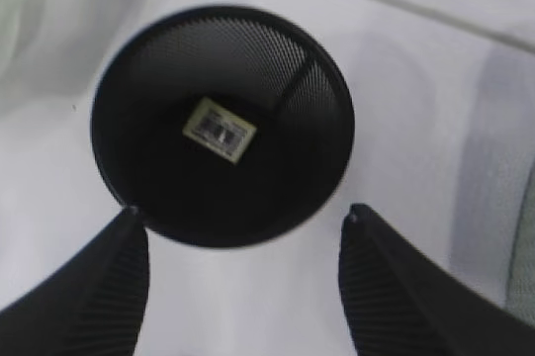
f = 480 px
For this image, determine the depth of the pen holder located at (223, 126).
Estimated at 24.4 centimeters.
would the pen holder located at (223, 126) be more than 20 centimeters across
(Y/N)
N.
